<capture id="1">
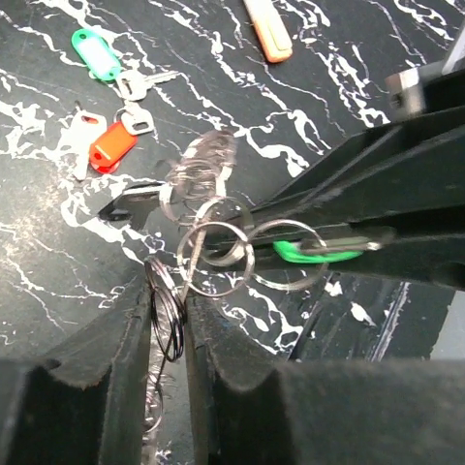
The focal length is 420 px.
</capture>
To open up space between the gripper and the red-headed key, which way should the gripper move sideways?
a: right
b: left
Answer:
a
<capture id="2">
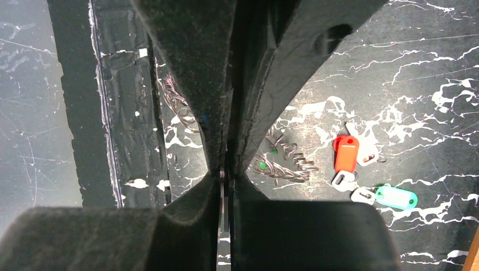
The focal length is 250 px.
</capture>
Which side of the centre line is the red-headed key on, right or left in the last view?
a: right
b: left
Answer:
a
